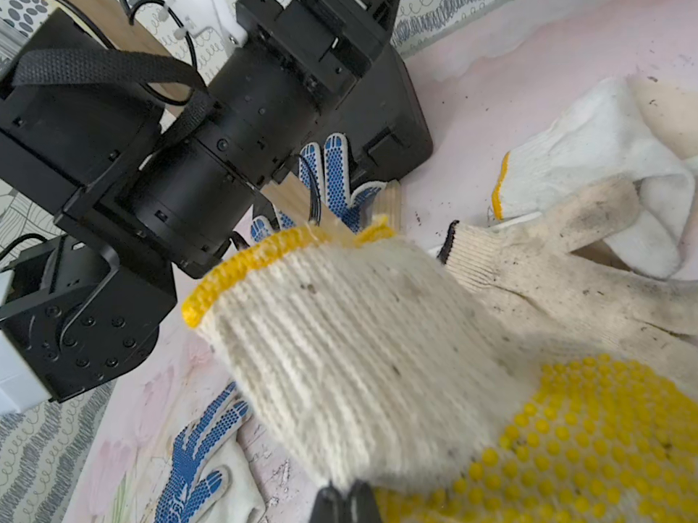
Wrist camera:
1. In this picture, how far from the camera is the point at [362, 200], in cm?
roughly 52.3 cm
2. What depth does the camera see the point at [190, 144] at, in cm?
roughly 23.2 cm
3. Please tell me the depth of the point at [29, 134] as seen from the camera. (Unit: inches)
roughly 7.8 in
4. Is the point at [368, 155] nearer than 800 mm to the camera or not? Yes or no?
yes
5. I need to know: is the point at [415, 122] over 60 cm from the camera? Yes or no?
no
